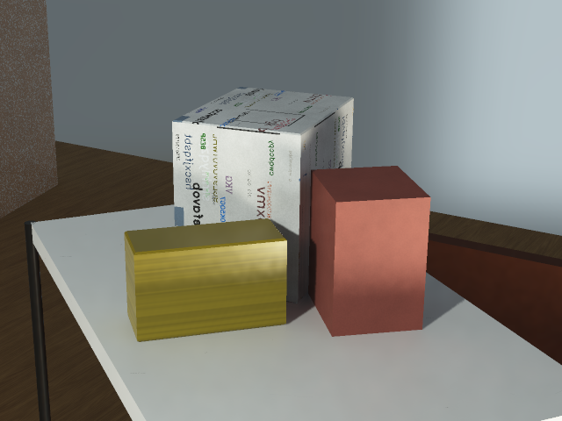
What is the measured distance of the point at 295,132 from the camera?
536 millimetres

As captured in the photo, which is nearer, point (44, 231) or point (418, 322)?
point (418, 322)

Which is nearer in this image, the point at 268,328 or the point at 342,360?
the point at 342,360

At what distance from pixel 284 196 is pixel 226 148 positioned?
4.1 cm

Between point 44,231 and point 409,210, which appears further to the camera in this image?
point 44,231

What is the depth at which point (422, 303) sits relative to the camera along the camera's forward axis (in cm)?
53.1

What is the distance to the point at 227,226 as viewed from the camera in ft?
1.765

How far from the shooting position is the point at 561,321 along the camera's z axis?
96.3 centimetres

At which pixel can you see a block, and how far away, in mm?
[205, 279], 516 mm

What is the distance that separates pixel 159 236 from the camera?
0.523 m

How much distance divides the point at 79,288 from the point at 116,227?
0.101m

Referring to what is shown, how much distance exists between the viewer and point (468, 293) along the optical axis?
1.005 m

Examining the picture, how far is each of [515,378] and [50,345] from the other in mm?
3609

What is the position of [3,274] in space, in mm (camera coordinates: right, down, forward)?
(-1261, 293, 4573)

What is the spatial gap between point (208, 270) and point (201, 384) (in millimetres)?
64

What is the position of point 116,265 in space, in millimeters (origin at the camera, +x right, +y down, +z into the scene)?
(-101, 34, 615)

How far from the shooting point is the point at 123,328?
0.533m

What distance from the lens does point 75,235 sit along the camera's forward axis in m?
0.663
